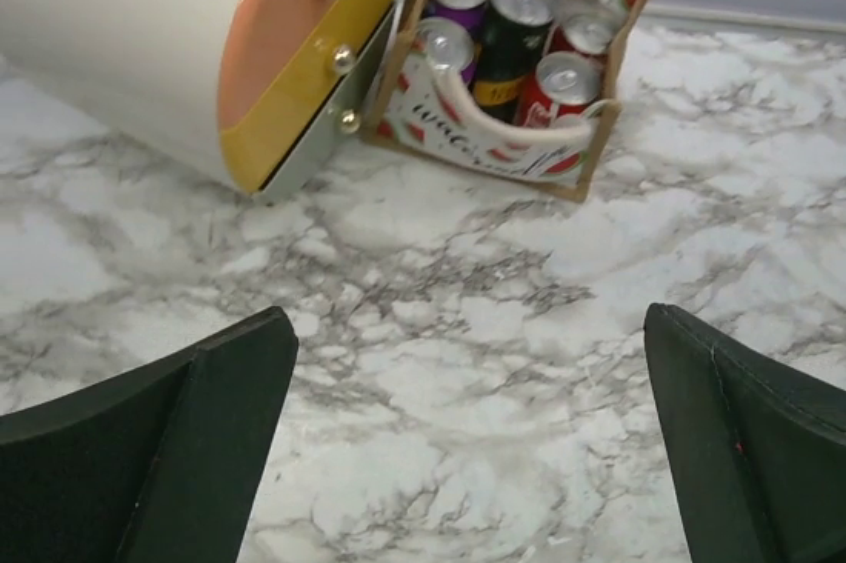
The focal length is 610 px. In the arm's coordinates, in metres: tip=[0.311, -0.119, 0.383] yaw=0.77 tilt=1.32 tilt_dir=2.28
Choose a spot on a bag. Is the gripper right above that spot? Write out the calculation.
Bag: pixel (479, 143)
Spot straight below the gripper: (384, 458)
Offset right in the picture: about 0.052 m
Offset up in the picture: about 0.226 m
Picture right, in the arm's axes = (cos(yaw), sin(yaw)) = (cos(0.77), sin(0.77)) = (0.718, 0.696)
Picture up, in the arm's axes = (-sin(yaw), cos(yaw)) = (-0.696, 0.718)
Move = offset right * picture right + offset up * picture up = 0.052 * (0.718, 0.696) + 0.226 * (-0.696, 0.718) = (-0.120, 0.198) m
New position = tip + move = (0.311, -0.119) + (-0.120, 0.198) = (0.191, 0.079) m
Length of the move = sqrt((-0.120)^2 + 0.198^2) = 0.232 m
Lined up (within 0.02 m)? 0.232 >= 0.02, so no
